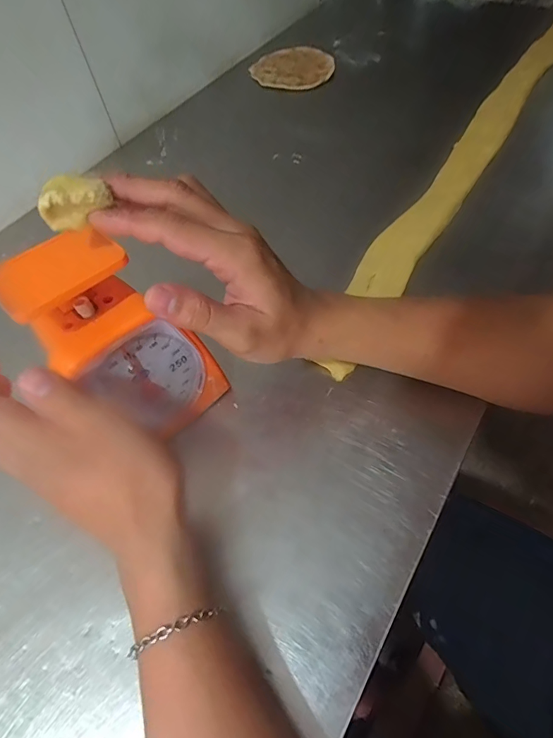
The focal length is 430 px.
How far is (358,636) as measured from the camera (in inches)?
11.10

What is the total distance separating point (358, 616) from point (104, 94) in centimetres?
67.8

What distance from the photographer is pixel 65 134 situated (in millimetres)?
586

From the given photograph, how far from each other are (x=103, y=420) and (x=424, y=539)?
0.777 ft

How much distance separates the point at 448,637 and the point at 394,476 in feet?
0.93

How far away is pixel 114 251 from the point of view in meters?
0.28

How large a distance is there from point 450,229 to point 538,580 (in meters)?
0.41

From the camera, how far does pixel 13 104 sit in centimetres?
53.8

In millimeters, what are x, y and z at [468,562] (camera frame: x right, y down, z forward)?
(232, 233, 518)

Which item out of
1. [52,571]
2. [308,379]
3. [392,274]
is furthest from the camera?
[392,274]

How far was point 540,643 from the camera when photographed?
1.507 ft

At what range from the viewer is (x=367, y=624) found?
11.24 inches

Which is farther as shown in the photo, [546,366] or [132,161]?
[132,161]

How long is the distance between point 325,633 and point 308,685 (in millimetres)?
30

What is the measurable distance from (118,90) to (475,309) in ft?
1.83

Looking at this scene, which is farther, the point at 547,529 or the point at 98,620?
the point at 547,529

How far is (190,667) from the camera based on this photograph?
0.22 metres

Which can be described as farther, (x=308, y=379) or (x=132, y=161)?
(x=132, y=161)

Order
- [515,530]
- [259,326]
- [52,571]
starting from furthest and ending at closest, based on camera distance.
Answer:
1. [515,530]
2. [52,571]
3. [259,326]

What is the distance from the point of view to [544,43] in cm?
71.1

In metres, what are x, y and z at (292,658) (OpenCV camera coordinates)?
(0.010, 0.186, 0.277)

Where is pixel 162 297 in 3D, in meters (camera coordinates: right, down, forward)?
(-0.065, -0.041, 0.246)

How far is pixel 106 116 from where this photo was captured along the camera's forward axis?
0.60 m
